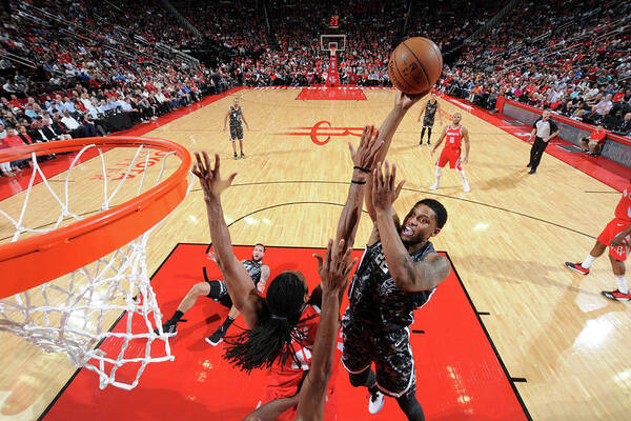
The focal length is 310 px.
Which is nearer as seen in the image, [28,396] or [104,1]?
[28,396]

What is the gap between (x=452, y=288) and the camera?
3779 mm

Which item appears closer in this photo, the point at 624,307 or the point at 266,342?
the point at 266,342

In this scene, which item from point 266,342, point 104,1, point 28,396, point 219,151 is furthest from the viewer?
point 104,1

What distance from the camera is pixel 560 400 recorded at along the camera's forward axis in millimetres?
2668

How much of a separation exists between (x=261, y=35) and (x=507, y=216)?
29980mm

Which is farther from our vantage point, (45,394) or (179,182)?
(45,394)

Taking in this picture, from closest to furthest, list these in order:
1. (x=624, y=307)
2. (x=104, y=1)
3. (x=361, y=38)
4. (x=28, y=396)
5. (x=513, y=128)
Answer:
(x=28, y=396) → (x=624, y=307) → (x=513, y=128) → (x=104, y=1) → (x=361, y=38)

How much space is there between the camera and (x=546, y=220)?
17.6ft

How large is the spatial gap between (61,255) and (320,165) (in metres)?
6.57

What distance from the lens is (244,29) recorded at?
29.2m

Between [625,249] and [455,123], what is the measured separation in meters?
3.25

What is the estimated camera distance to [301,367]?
1.68m

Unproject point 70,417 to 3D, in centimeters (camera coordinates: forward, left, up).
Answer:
(250, 195, -165)

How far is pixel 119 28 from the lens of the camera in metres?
20.8

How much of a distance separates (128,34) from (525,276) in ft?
86.5

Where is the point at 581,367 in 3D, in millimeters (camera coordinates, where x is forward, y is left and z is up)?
(2938, -2495, -1477)

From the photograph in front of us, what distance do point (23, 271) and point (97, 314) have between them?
8.58 feet

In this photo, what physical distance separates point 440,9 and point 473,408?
118ft

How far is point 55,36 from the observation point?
1545cm

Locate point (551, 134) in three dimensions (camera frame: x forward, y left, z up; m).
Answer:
(6.81, -5.15, 1.66)

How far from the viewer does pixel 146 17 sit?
82.7 feet

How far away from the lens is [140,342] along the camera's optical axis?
3.13 metres
